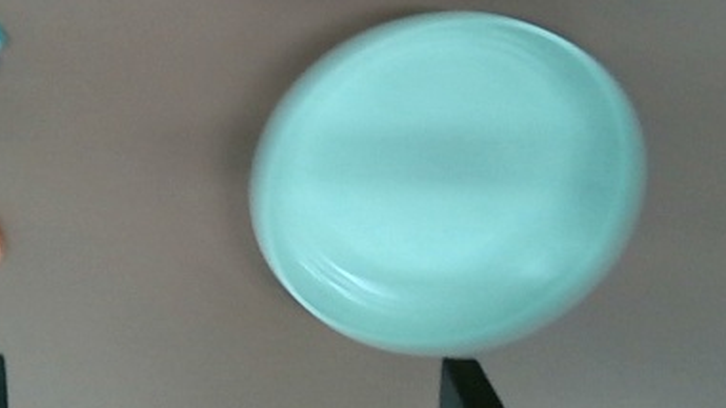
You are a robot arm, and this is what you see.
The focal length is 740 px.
[INFO] TCP lateral offset to the green plate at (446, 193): Right: 10.5 centimetres.
[INFO] the green plate depth (from camera): 40.3 centimetres.
